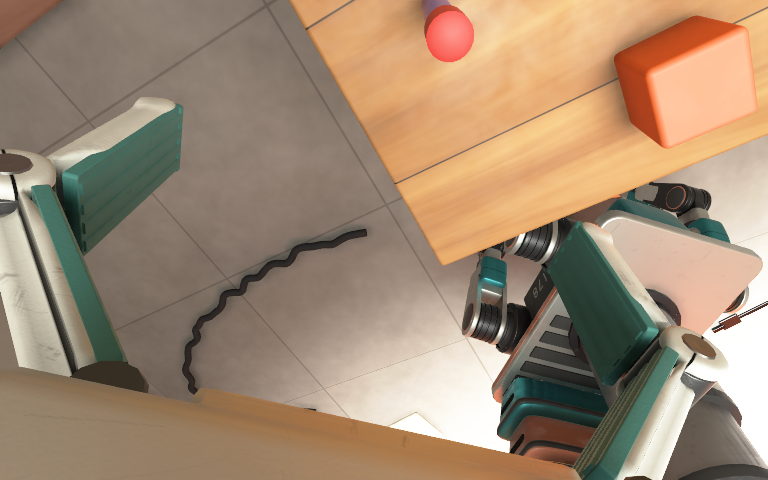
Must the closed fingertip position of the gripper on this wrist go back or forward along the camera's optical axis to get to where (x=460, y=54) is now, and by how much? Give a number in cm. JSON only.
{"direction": "forward", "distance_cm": 4.5}

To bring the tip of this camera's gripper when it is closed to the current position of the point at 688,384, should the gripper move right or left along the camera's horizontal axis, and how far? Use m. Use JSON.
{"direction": "right", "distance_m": 0.079}

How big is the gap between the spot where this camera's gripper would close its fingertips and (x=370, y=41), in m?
0.215

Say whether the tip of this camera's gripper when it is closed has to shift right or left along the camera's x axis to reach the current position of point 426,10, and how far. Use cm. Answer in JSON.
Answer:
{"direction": "right", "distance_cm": 2.6}

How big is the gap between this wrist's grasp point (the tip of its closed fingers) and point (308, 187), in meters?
1.209

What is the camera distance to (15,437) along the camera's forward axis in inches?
1.68

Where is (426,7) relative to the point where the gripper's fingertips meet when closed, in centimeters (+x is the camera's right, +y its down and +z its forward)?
(2.6, -12.2, 10.8)

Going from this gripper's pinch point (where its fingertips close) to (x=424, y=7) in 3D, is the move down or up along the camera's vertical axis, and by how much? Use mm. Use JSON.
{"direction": "up", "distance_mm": 128}

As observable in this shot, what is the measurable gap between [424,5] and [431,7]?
41 millimetres

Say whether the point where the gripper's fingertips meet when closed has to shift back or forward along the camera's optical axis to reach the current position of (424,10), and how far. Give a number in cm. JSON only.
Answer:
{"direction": "forward", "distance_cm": 11.4}

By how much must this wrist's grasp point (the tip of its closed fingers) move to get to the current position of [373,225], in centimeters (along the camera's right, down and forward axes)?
(-3.1, -2.7, 124.2)

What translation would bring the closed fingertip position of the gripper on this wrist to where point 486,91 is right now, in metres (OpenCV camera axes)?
(0.080, -0.098, 0.188)

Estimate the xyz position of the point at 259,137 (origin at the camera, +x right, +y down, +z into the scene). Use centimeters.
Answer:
(-34.1, -28.1, 127.7)

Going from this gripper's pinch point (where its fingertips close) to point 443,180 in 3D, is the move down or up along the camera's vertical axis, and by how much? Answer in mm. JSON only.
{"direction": "up", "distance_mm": 34}

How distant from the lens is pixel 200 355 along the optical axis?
1.740 m

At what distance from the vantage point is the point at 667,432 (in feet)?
0.340

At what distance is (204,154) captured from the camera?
4.295 ft

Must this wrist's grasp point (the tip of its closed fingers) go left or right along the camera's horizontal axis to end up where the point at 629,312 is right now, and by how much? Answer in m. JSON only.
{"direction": "right", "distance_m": 0.071}

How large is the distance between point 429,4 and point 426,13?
1.3 centimetres
